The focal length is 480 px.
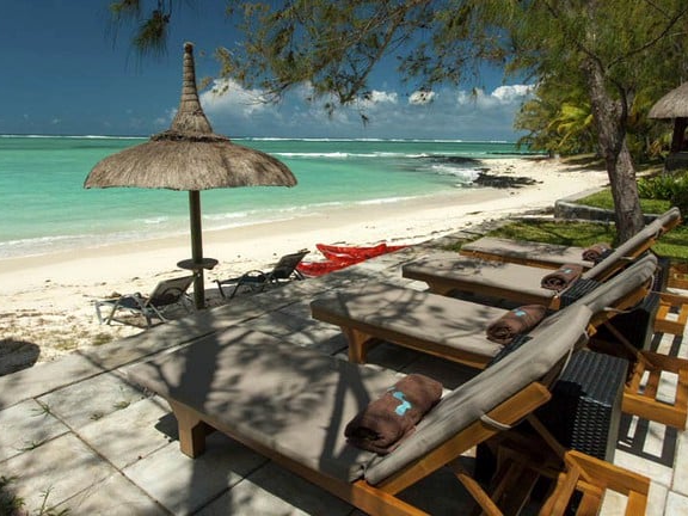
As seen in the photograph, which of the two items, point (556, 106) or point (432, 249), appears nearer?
point (432, 249)

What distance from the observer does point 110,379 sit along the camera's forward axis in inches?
130

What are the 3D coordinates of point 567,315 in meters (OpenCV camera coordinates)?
(0.98, 0.26, 2.17)

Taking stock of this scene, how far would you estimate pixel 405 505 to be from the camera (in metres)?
1.80

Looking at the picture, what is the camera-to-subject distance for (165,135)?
486 centimetres

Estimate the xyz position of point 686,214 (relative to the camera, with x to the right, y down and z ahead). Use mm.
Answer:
(6425, -820, 9311)

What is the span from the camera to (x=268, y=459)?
256cm

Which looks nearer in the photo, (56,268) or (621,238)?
(621,238)

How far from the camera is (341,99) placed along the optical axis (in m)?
6.08

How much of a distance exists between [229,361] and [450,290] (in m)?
2.86

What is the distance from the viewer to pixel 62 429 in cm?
273

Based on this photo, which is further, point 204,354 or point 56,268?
point 56,268

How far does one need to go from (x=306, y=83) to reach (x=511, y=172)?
3685cm

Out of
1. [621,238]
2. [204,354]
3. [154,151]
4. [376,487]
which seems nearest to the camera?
[376,487]

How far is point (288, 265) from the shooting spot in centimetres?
690

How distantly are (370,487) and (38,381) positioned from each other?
101 inches

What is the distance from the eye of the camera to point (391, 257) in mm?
7118

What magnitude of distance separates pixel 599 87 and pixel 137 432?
23.2 feet

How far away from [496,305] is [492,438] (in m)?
3.03

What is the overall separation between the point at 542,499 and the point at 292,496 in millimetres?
1151

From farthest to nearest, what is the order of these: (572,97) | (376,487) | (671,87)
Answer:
1. (572,97)
2. (671,87)
3. (376,487)

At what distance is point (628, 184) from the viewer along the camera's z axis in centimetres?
724

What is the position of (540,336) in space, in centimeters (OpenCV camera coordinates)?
(82, 33, 206)
